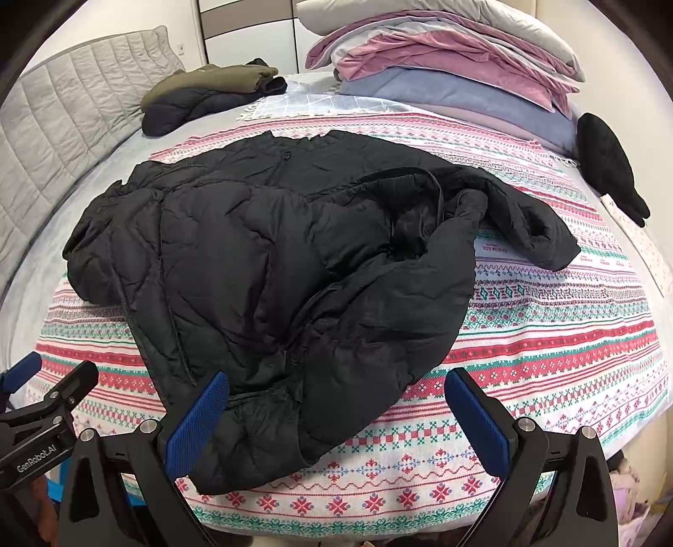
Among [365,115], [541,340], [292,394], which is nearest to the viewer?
[292,394]

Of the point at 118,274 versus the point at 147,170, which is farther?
the point at 147,170

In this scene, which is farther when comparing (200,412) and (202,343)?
(202,343)

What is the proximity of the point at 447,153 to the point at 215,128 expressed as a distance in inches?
22.47

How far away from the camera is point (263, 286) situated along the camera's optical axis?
7.12 inches

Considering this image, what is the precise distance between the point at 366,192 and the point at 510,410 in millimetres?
257

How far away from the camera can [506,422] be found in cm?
6.3

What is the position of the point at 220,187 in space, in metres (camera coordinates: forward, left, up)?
(0.210, 0.107, 0.097)

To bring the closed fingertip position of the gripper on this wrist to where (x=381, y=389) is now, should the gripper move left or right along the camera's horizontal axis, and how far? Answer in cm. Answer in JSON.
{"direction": "right", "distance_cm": 2.4}

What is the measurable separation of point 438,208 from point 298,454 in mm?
194

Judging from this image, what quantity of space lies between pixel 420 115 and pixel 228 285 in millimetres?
648

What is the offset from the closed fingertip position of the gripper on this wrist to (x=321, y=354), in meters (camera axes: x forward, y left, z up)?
(0.023, 0.010, -0.002)

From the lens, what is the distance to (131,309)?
15.8 cm

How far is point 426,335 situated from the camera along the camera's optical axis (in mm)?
133

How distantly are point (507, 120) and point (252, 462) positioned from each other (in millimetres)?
928

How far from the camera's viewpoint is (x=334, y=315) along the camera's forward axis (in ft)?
0.580

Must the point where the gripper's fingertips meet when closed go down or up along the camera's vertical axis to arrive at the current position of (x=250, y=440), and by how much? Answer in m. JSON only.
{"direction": "down", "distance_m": 0.061}

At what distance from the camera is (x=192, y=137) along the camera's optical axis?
51.5 centimetres

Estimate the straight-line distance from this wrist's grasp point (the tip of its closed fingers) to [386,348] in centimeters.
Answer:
2.8

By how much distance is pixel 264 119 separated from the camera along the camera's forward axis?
0.532m

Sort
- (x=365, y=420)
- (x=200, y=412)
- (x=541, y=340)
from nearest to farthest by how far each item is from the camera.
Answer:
(x=200, y=412) < (x=365, y=420) < (x=541, y=340)

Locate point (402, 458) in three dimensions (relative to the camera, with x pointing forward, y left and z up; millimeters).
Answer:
(168, -53, -132)

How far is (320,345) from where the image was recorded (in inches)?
6.33

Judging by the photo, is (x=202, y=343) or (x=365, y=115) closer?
(x=202, y=343)

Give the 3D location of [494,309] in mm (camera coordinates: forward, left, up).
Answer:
(238, -170, -20)

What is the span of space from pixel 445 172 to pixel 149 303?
270mm

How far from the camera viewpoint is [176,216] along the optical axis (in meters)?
0.191
